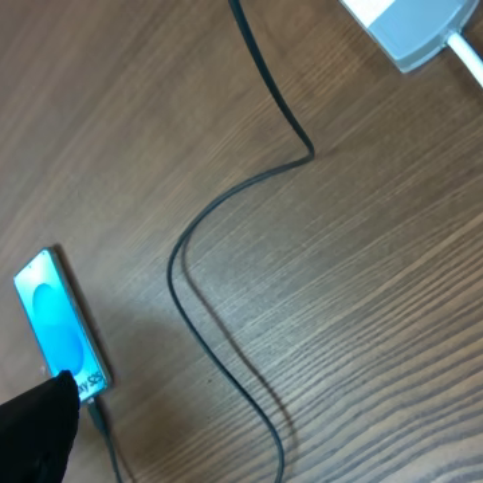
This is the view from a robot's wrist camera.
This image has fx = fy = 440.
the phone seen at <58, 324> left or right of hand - left
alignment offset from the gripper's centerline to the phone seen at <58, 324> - 21.8 cm left / 16.9 cm down
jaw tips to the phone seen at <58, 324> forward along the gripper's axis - 26.4 cm
